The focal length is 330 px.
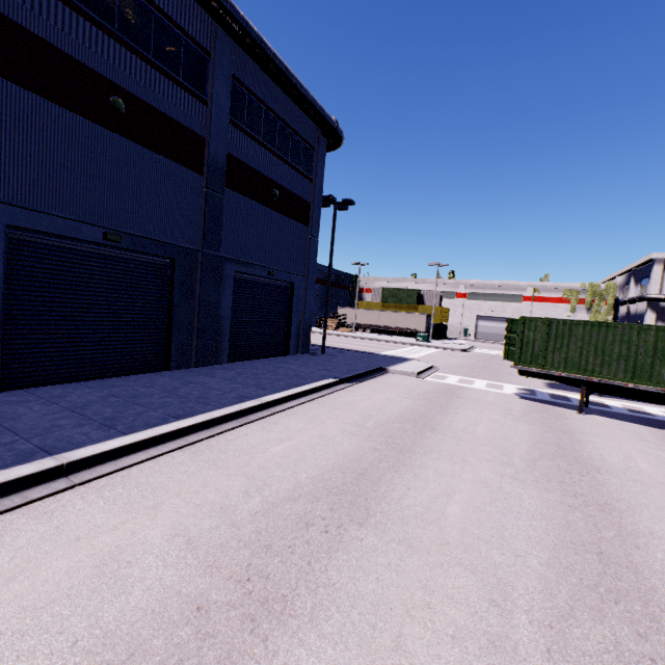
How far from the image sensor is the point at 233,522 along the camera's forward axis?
4785 millimetres

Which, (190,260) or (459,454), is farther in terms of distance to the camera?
(190,260)

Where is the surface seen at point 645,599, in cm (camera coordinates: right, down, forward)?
(380, 323, 404)

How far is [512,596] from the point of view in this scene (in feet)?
12.8

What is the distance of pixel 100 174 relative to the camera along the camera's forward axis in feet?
33.9

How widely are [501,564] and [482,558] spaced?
227mm

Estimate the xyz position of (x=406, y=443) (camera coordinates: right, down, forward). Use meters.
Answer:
(1.87, 2.79, 8.38)

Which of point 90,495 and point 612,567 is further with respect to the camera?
point 90,495

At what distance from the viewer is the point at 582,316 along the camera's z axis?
5397cm

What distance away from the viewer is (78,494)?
5.12m

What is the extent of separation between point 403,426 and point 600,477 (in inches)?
177

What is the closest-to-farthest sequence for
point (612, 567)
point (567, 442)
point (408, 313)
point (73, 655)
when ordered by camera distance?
point (73, 655) → point (612, 567) → point (567, 442) → point (408, 313)

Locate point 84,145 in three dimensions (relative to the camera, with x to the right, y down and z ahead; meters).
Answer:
(-7.37, -5.55, 9.89)

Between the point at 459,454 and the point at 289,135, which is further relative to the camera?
the point at 289,135

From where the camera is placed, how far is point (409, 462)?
725 centimetres

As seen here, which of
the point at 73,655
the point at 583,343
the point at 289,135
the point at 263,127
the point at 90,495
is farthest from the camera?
the point at 289,135

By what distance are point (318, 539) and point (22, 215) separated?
10.9 m

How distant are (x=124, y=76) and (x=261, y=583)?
14.2 metres

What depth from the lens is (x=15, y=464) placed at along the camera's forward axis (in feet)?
17.4

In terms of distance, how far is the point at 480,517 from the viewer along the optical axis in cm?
542

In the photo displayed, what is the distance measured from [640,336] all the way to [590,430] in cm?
401

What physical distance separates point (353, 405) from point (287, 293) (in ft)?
34.4

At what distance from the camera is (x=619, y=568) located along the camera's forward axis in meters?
4.52
